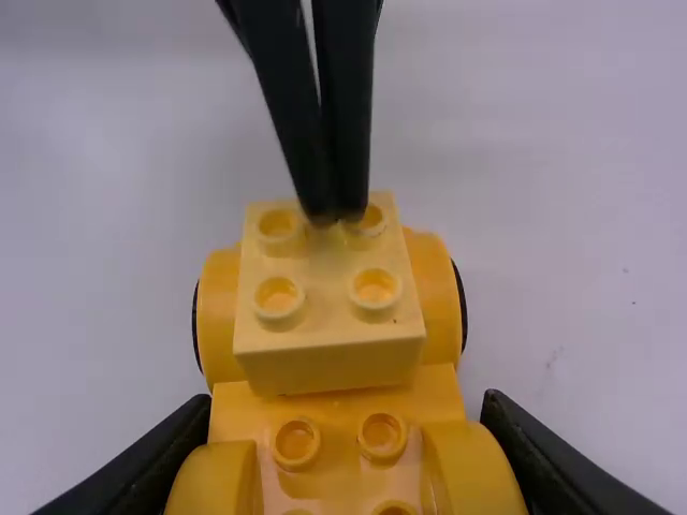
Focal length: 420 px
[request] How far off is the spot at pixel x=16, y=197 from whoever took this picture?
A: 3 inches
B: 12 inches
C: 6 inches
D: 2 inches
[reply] C
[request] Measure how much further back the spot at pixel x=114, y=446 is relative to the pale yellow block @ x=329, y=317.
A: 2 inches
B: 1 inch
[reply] B
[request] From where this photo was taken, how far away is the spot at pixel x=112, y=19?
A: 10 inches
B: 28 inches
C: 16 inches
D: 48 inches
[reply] A
